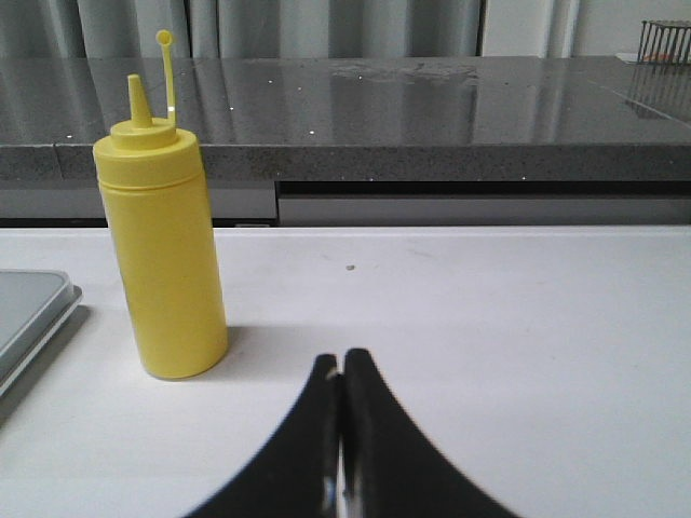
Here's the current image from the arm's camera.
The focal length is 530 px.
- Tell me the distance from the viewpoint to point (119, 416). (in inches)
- About 13.5 inches.
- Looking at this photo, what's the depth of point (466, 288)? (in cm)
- About 47.5 centimetres.
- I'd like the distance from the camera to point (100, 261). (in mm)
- About 529 millimetres.
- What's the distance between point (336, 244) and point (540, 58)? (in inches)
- About 27.7 inches.
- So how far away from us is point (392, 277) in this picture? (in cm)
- About 49.4 centimetres.
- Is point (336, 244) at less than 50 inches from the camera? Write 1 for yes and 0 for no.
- 1
